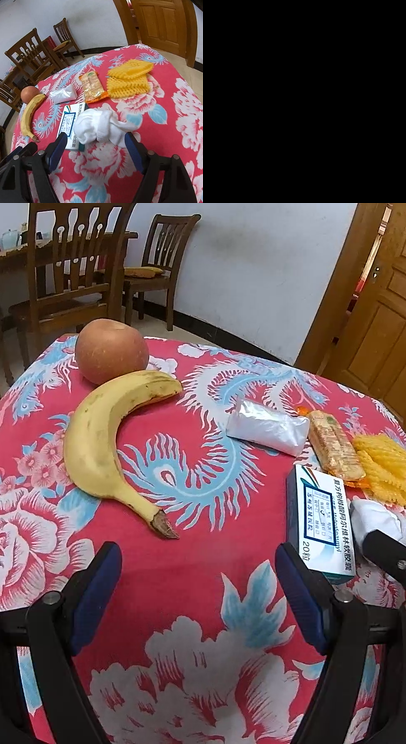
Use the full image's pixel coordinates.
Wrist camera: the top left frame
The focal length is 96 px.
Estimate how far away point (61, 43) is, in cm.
151.6
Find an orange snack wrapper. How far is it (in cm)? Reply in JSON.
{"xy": [93, 86], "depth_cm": 19.5}
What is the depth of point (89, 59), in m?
0.317
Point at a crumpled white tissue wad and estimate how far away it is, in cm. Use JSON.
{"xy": [100, 125], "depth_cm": 11.6}
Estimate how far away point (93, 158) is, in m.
0.134
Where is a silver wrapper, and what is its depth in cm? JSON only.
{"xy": [63, 94], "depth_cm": 21.4}
